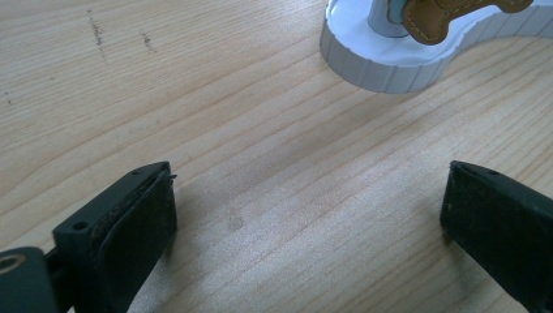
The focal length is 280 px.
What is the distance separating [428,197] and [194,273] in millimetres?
82

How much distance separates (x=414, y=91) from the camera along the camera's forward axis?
119 millimetres

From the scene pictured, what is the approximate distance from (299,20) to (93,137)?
108mm

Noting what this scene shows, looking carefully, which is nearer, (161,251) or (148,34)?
(161,251)

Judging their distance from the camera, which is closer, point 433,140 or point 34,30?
point 433,140

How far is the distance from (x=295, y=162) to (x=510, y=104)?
93 mm

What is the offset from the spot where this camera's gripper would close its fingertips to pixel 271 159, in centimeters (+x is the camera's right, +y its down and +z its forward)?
(-1.1, -0.6, -0.8)

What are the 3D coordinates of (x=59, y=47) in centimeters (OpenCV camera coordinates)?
(-10.4, -5.2, 13.4)

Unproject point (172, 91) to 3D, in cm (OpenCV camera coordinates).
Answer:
(-4.4, -2.8, 12.1)

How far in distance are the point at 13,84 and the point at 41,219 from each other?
70 millimetres

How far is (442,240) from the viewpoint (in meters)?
0.091

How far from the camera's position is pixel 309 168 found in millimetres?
104

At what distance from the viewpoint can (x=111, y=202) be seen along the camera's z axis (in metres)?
0.061

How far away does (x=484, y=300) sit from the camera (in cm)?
8.3

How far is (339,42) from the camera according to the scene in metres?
0.114

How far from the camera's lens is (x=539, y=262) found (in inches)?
2.32

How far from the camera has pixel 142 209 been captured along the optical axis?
6.8 centimetres

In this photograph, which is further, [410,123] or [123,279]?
[410,123]

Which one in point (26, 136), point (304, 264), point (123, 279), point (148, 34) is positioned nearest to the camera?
point (123, 279)

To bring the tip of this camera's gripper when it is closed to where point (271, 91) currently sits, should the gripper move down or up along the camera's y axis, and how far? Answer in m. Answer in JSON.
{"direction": "up", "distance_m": 0.035}

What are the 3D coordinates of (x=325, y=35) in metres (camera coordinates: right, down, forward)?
(0.021, -0.052, 0.122)

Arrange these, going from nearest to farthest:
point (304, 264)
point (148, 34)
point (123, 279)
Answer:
point (123, 279)
point (304, 264)
point (148, 34)

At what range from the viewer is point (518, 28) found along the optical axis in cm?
13.1

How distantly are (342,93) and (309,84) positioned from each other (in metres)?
0.014

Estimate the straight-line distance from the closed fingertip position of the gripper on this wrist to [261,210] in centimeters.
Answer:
2.5

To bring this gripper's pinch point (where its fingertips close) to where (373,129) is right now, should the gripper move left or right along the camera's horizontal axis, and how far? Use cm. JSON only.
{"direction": "right", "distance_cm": 2.9}

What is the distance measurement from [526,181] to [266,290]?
99 mm
